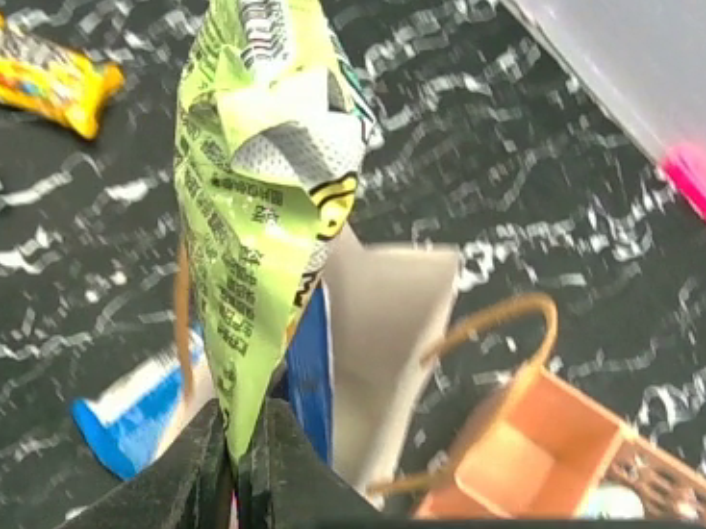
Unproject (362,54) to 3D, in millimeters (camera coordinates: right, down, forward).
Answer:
(6, -166, 622)

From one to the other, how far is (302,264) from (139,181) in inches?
18.33

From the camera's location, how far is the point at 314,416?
30.9 cm

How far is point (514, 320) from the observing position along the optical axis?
53.9cm

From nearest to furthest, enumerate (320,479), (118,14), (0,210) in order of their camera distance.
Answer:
1. (320,479)
2. (0,210)
3. (118,14)

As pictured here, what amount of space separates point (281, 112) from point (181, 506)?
55 millimetres

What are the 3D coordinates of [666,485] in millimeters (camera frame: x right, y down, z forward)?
(179, 127, 439)

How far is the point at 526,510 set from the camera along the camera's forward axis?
0.48m

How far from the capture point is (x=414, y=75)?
0.62 metres

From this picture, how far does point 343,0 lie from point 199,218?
568 millimetres

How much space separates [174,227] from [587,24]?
0.37 metres

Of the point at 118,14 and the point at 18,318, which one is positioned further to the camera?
the point at 118,14

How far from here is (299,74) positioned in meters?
0.11

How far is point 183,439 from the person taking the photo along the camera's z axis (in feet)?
0.37

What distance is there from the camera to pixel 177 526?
0.263 feet

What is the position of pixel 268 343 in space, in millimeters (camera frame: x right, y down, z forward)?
(-12, 11, 108)

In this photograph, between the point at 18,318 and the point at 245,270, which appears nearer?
the point at 245,270

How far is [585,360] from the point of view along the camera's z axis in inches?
21.01

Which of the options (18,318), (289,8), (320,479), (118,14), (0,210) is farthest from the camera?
(118,14)

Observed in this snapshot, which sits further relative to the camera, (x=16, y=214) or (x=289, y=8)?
(x=16, y=214)

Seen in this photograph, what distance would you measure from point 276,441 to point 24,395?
406 mm

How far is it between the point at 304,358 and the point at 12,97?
1.177 ft

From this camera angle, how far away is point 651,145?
623 millimetres
